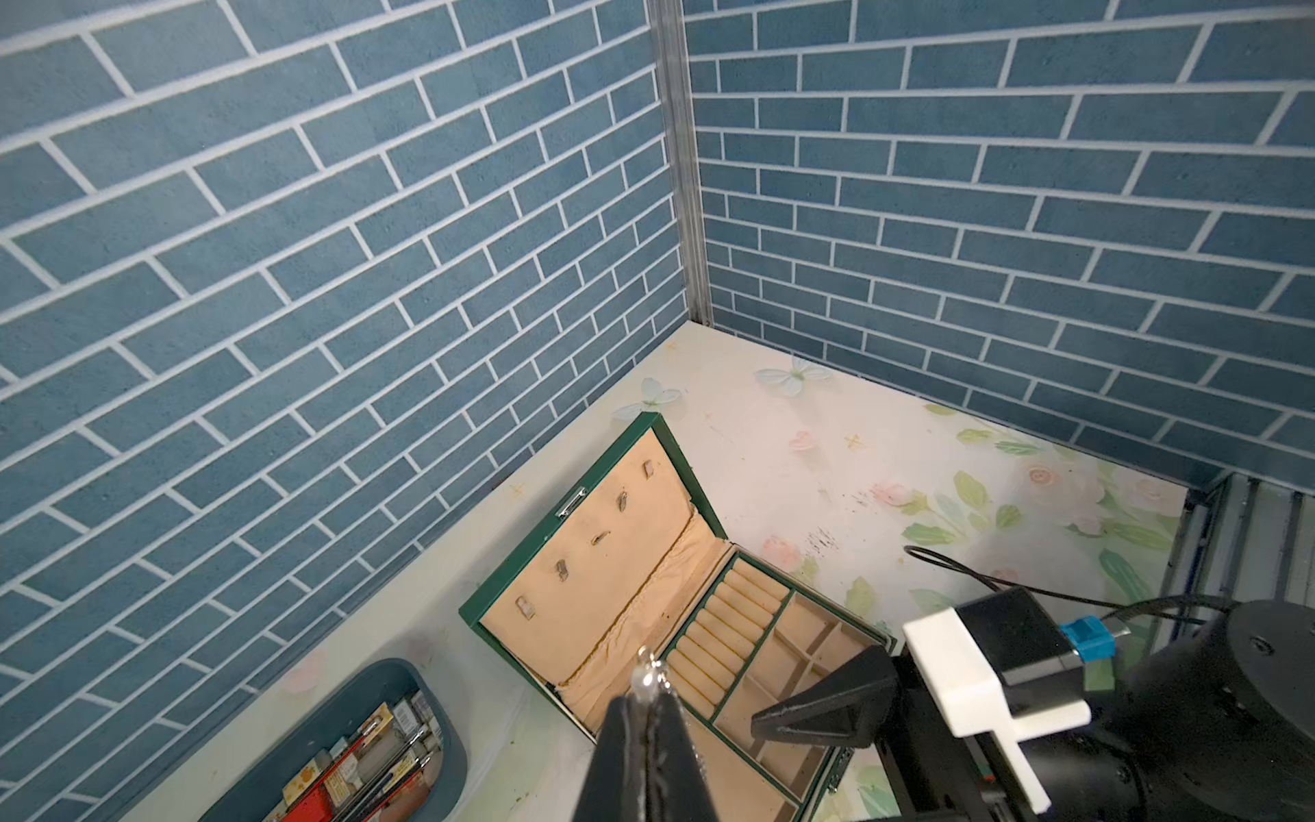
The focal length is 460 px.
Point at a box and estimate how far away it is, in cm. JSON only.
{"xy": [627, 575], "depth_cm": 43.9}
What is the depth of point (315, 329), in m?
0.479
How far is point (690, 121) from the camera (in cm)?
69.3
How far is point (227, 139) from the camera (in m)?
0.383
